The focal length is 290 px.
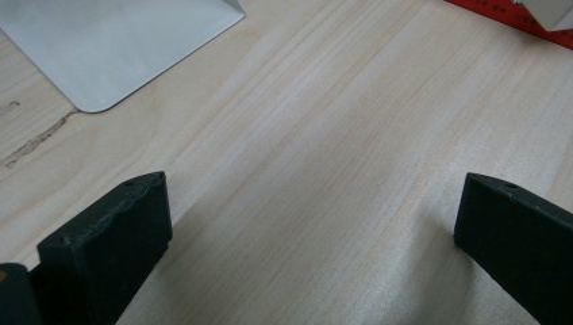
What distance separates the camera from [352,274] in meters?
0.092

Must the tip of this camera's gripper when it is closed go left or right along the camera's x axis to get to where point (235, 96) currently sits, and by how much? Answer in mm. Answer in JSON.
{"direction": "left", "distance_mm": 31}

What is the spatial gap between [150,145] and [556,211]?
121mm

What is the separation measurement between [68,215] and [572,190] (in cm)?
17.7

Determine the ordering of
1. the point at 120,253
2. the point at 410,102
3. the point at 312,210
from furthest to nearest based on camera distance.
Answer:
the point at 410,102 → the point at 312,210 → the point at 120,253

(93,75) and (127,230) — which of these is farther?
(93,75)

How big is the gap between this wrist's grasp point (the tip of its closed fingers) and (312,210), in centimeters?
1.5

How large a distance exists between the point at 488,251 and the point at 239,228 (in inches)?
2.82

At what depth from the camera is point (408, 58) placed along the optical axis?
0.435 feet

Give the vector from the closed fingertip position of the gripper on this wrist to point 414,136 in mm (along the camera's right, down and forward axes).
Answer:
(40, -18, 1)

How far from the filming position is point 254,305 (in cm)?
8.8

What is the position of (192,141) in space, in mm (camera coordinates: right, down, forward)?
(-36, -8, 113)

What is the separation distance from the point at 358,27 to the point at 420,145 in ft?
0.222

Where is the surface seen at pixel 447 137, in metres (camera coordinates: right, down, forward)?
(0.063, -0.010, 0.114)

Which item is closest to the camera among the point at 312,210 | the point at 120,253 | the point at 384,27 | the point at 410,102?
the point at 120,253

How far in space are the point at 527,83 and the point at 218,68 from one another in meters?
0.135

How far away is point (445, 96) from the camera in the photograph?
12.3cm

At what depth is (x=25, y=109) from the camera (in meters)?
0.120

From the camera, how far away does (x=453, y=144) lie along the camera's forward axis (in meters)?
0.113

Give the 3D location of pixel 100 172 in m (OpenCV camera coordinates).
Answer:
(-0.068, 0.004, 0.107)

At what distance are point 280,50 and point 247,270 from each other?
0.313 ft

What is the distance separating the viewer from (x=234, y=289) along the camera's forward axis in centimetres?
9.0

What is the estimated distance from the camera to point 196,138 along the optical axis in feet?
0.373

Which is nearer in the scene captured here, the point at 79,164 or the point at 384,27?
the point at 79,164

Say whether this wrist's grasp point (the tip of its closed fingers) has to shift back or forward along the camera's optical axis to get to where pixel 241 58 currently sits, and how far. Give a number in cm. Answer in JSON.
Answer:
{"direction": "forward", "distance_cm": 1.9}

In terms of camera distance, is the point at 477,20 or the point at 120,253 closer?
the point at 120,253

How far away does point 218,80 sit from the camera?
0.416ft
